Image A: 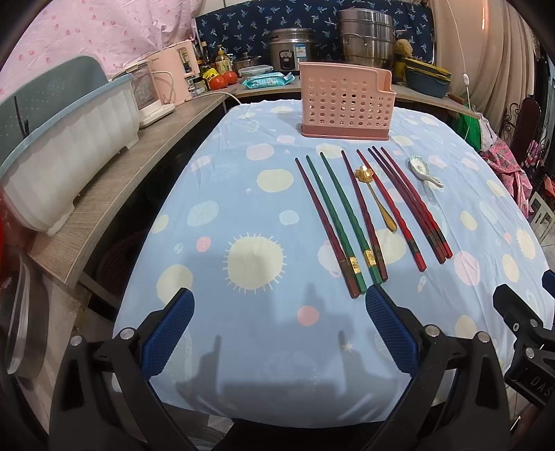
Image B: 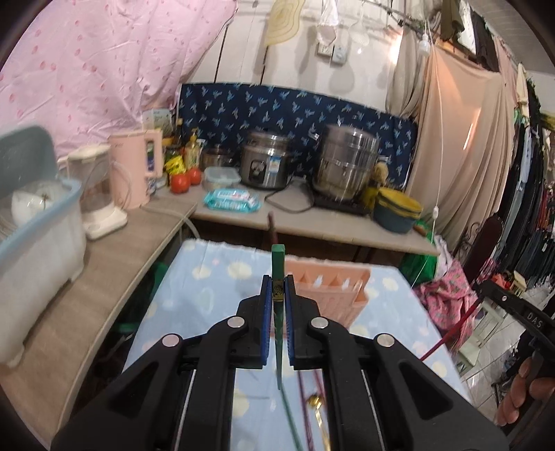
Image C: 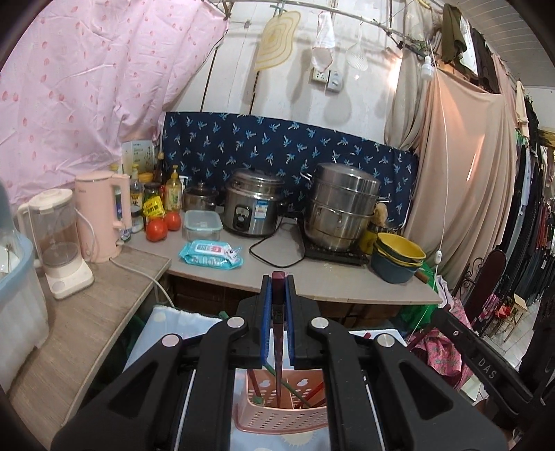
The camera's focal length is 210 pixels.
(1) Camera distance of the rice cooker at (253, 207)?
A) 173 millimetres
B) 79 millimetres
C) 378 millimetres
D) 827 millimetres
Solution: D)
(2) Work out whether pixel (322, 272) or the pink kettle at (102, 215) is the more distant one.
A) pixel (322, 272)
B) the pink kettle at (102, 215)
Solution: A)
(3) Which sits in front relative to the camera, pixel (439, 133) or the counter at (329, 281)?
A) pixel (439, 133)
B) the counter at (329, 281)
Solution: B)
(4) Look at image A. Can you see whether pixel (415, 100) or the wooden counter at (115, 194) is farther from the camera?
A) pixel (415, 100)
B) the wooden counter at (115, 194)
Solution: A)
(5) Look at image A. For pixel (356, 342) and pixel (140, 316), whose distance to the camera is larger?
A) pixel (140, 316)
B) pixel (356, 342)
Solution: A)
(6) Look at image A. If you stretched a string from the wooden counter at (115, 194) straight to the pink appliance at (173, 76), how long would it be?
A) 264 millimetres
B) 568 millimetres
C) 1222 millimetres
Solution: B)
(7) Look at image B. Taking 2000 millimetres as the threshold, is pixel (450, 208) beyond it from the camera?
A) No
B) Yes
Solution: A)
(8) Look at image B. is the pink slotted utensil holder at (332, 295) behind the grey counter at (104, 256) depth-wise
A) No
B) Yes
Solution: A)
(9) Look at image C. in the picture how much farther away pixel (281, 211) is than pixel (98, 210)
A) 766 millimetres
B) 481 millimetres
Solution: A)
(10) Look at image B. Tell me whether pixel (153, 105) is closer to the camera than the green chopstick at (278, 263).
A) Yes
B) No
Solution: B)
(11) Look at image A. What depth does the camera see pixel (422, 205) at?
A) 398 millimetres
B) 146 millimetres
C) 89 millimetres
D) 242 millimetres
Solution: D)
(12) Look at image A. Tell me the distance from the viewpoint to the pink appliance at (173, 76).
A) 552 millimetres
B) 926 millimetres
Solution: A)
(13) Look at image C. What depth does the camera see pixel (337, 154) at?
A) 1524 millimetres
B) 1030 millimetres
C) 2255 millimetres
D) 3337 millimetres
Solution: B)
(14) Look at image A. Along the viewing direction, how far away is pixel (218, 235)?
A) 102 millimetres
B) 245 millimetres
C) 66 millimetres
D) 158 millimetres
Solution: B)
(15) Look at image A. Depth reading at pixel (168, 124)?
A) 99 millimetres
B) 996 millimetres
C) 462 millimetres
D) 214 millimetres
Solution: C)
